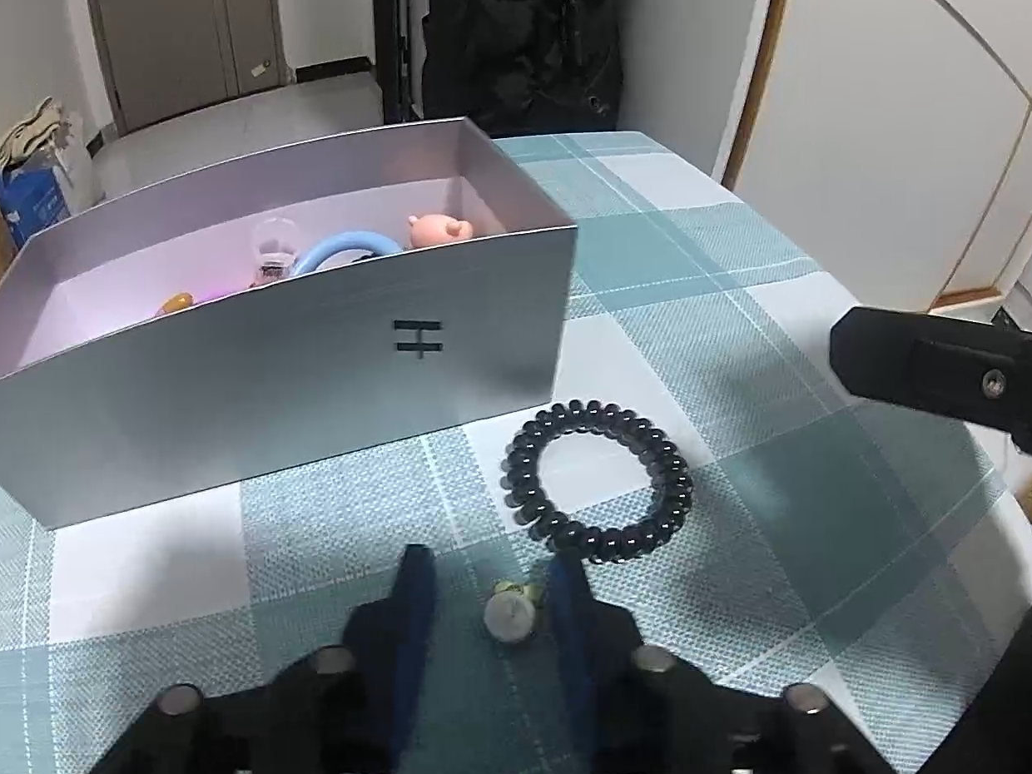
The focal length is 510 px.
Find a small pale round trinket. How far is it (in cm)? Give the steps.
Position in the image: (511, 616)
Edge pixels: (483, 610), (539, 616)
Span in pixels = √((539 − 483)² + (616 − 610)²) = 56 px
Actual span ≈ 1.3 cm
Depth = focal length × actual span ÷ span in pixels = 510 × 1.3 ÷ 56 = 11.8 cm
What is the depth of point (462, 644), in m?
0.12
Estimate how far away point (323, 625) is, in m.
0.12
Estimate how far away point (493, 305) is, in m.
0.12
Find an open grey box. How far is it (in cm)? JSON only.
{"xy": [290, 372], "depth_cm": 11.7}
